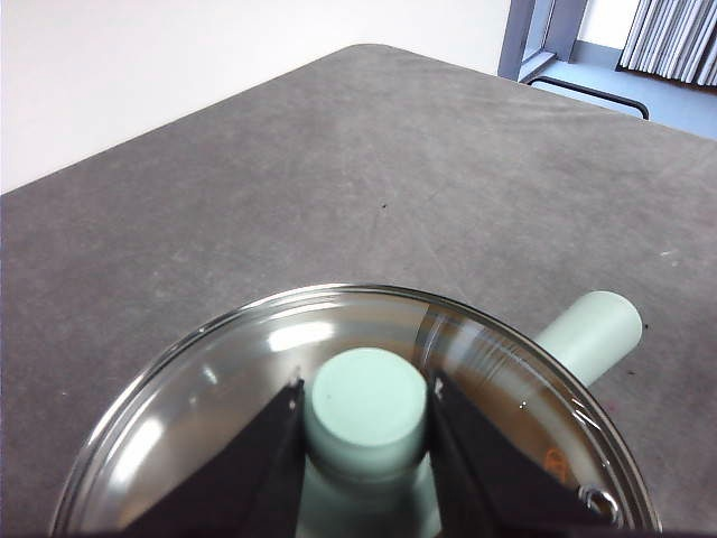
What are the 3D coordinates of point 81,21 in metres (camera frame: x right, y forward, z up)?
(-0.266, 0.474, 0.231)

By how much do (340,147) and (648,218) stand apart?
1.076 feet

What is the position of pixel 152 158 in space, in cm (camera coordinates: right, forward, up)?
(-22.7, 54.1, 11.8)

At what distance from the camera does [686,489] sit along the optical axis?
298 millimetres

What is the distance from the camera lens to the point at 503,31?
1311mm

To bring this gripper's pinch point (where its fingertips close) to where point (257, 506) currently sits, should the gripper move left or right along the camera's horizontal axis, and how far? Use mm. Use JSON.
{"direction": "left", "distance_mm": 19}

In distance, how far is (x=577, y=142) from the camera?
611 millimetres

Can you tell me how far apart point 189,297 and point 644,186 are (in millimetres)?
470

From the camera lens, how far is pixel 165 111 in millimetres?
592

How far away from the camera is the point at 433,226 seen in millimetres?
477

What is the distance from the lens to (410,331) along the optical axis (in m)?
0.186

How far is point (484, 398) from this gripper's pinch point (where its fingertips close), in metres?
0.063

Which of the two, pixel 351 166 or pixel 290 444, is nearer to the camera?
pixel 290 444

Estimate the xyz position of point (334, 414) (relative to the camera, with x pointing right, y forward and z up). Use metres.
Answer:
(-0.007, 0.107, -0.030)

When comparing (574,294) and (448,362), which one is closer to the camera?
(448,362)

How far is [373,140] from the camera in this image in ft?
1.951

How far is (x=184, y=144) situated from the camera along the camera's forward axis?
1.865 feet

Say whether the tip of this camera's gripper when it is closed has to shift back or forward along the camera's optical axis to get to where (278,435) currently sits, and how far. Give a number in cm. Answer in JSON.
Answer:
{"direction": "back", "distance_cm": 3.0}

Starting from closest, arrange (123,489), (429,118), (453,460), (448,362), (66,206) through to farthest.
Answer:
1. (453,460)
2. (123,489)
3. (448,362)
4. (66,206)
5. (429,118)

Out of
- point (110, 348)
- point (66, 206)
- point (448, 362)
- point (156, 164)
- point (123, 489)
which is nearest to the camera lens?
point (123, 489)

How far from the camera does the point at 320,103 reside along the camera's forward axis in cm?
66.2

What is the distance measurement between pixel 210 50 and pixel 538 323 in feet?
1.602

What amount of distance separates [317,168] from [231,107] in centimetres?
18.0

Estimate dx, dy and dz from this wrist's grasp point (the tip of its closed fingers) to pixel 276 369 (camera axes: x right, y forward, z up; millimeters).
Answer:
(-33, 58, -6)

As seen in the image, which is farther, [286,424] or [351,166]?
[351,166]

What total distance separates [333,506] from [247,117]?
57.9 cm

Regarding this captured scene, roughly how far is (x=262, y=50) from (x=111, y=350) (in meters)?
0.473
